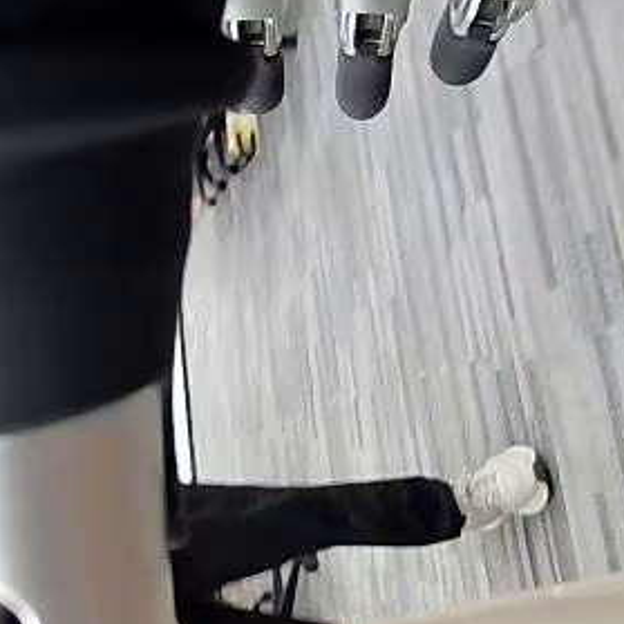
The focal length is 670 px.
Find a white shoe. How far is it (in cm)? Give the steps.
Location: (508, 486)
Opposite edges: (457, 502), (548, 472)
Apparent size = sqrt((548 - 457)^2 + (502 - 472)^2) = 96 px
Physical size: about 14.5 cm
Distance = focal length * physical size / apparent size = 670 * 14.5 / 96 = 101.2 cm
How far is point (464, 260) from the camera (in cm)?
123.2
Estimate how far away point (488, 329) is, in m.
1.165
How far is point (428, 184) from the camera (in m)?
1.329
